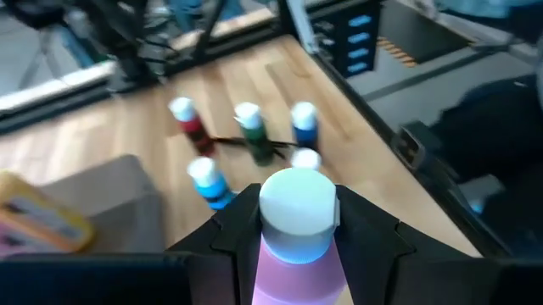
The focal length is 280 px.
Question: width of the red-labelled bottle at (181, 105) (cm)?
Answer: 2.9 cm

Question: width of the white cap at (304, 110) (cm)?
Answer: 2.8 cm

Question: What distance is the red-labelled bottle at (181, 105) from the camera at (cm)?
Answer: 37.2 cm

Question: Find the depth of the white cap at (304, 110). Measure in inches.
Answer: 12.5 in

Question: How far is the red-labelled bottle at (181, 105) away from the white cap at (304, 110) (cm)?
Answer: 16.9 cm

